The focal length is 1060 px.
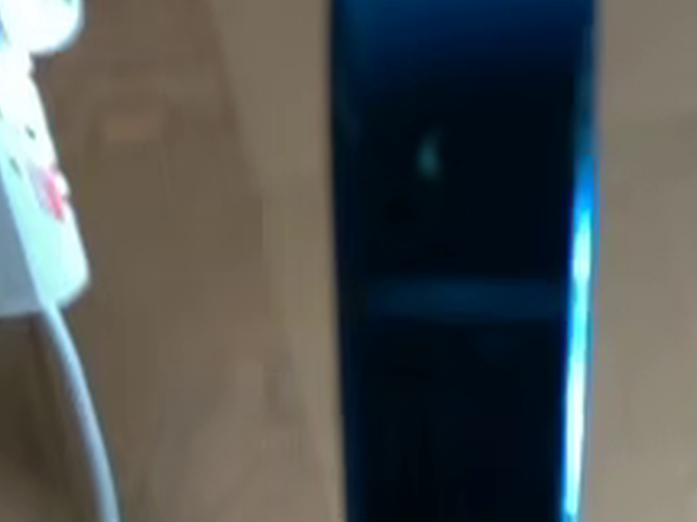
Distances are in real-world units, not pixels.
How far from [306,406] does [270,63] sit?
0.28 metres

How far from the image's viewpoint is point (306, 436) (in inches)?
34.52

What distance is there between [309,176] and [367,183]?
82.6 centimetres

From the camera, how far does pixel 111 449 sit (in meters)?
0.53

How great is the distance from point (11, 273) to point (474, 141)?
1.368 ft

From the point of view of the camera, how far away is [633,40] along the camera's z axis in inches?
31.16

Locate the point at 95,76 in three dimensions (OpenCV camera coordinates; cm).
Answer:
(-13.8, -10.1, 62.1)

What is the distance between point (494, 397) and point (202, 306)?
0.66 m

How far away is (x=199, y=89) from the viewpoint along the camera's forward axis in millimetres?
790

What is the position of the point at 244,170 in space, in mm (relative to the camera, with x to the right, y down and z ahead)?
(-79, -70, 868)

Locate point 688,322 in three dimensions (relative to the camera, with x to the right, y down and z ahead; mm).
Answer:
(271, 48, 813)

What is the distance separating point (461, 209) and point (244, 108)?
0.84 metres

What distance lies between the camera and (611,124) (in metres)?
0.80

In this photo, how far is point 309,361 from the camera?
89.0 cm

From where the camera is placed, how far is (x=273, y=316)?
0.86 m

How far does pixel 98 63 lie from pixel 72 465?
0.25m

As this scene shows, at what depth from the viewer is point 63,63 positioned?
0.58m

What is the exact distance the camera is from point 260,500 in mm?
736
